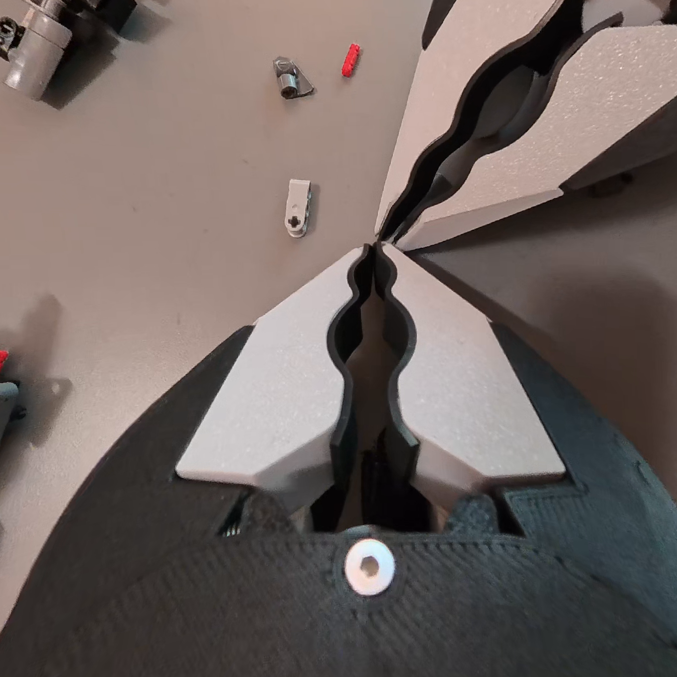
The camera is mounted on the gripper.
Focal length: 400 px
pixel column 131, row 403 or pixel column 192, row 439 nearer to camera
pixel column 192, row 439

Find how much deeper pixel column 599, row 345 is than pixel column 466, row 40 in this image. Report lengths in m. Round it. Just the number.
0.05

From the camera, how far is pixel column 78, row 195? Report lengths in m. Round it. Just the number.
0.17

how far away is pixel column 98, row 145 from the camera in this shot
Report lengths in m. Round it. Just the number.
0.17

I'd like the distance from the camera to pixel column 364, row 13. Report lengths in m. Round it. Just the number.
0.17

